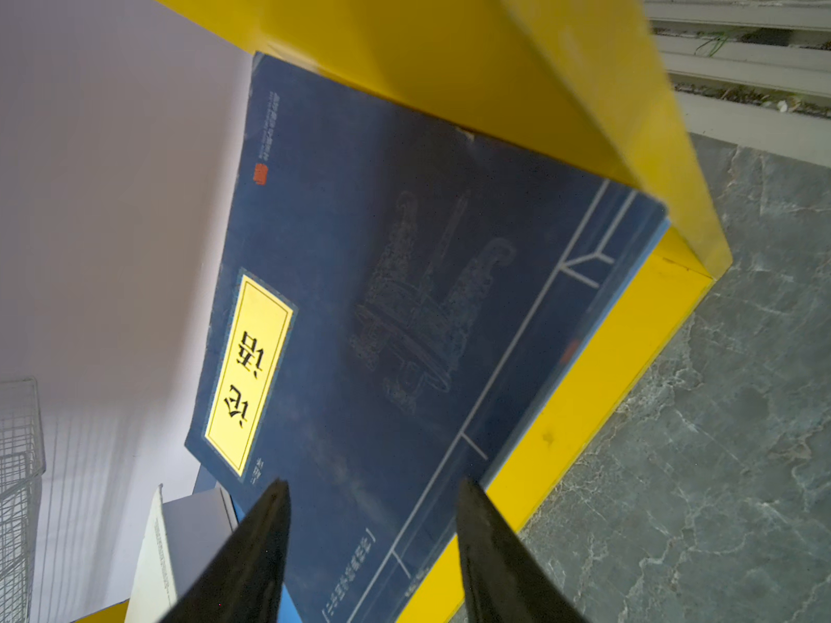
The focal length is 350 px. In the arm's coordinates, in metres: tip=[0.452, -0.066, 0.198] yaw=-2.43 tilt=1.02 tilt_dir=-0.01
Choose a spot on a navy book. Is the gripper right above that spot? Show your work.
Navy book: at (406, 323)
Going straight down, the gripper lands at: (421, 480)
Gap right in the image ≈ 0.003 m
Gap up in the image ≈ 0.045 m
Image right, in the arm's axes = (cos(yaw), sin(yaw)) = (cos(-2.43), sin(-2.43)) = (-0.757, -0.653)
Image up, in the arm's axes = (-sin(yaw), cos(yaw)) = (0.653, -0.757)
Move = gap right * image right + gap up * image up = 0.003 * (-0.757, -0.653) + 0.045 * (0.653, -0.757) = (0.027, -0.036) m
New position = tip + move = (0.452, -0.066) + (0.027, -0.036) = (0.479, -0.102) m
Distance to move = sqrt(0.027^2 + (-0.036)^2) = 0.045 m
Lined up (within 0.02 m)? 0.045 >= 0.02, so no
